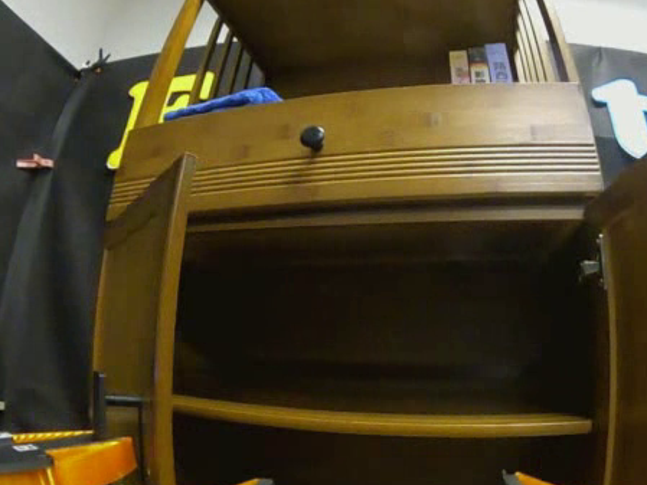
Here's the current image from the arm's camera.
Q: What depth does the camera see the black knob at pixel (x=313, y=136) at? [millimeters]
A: About 298 millimeters.
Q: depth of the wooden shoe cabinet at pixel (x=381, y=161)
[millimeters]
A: About 293 millimeters.
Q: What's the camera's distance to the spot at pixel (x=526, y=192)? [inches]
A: About 10.3 inches.
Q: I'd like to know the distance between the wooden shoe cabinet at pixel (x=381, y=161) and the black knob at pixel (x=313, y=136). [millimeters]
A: About 49 millimeters.
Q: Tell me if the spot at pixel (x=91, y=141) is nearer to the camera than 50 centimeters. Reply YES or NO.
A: NO.
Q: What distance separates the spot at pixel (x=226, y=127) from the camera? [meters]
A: About 0.337 meters.
